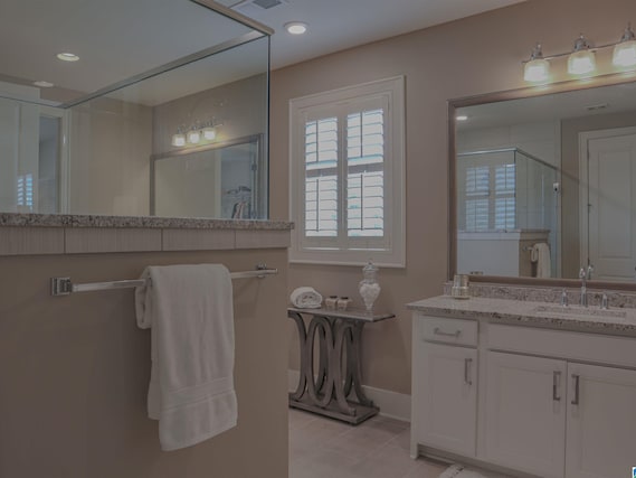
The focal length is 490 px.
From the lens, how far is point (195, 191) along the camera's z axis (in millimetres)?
2055

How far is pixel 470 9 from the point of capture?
299 cm

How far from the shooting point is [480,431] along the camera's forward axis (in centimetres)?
255

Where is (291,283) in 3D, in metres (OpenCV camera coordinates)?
(-0.22, 0.36, 4.00)

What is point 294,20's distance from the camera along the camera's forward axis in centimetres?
309

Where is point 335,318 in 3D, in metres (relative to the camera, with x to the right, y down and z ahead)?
(0.12, 0.54, 3.38)

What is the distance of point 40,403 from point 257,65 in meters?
1.57

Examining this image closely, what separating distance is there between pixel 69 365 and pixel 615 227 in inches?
106

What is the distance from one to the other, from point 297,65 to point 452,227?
1836 mm

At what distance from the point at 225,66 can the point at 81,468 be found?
167 cm

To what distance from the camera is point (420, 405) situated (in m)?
2.75

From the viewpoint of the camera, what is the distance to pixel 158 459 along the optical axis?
150 cm

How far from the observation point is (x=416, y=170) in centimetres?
333

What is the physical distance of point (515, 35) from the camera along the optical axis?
2940mm

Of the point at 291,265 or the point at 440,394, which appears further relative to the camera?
the point at 291,265

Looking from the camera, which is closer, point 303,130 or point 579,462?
point 579,462

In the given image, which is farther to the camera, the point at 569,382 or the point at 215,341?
the point at 569,382

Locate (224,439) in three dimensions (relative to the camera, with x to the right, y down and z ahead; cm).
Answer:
(-33, 70, 170)

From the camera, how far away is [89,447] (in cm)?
134

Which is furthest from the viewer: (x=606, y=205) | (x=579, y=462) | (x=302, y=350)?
(x=302, y=350)

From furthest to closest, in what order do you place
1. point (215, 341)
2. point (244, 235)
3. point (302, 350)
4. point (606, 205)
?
point (302, 350) > point (606, 205) > point (244, 235) > point (215, 341)

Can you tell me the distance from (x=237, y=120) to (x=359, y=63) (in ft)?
5.57

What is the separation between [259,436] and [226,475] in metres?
0.19
